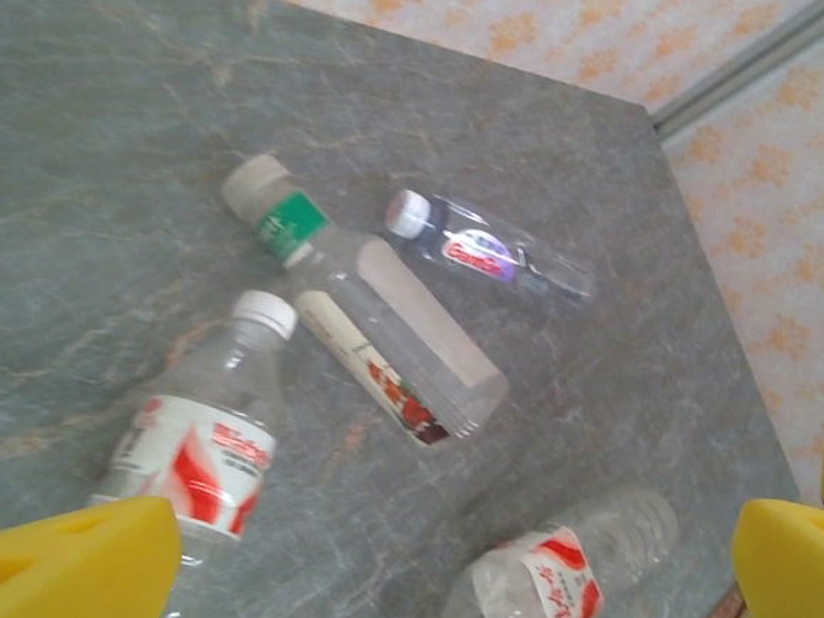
Question: Along the gripper's pointing direction, how far is the fingertip plane from the small purple-labelled bottle located at (452,233) in m?
Answer: about 0.307 m

Question: Must the jaws be moved left so they line up with the white-labelled bottle located at (537,588)?
Answer: no

Question: Estimate how far the small purple-labelled bottle located at (452,233) sits to the left or right of the gripper tips. Measure in m.
Answer: left by 0.003 m

Question: If we only count the gripper's forward direction, how far is the white-labelled bottle located at (537,588) from the fingertips in m?
Answer: about 0.150 m

